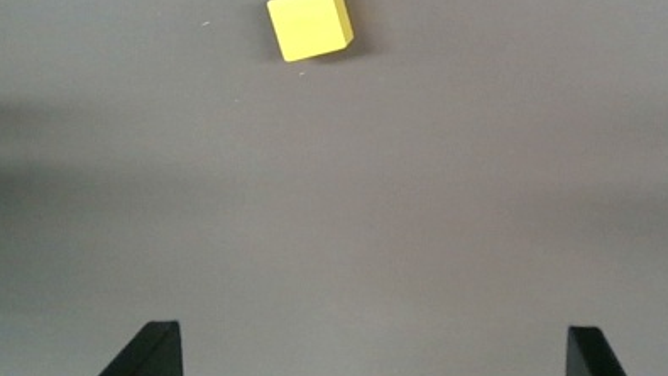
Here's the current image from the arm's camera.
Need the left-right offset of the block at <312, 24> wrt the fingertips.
left: 2.8 inches
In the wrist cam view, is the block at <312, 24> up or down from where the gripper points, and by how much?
up: 3.2 inches
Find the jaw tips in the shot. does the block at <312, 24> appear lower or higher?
higher
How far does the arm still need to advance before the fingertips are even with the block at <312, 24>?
13.5 inches
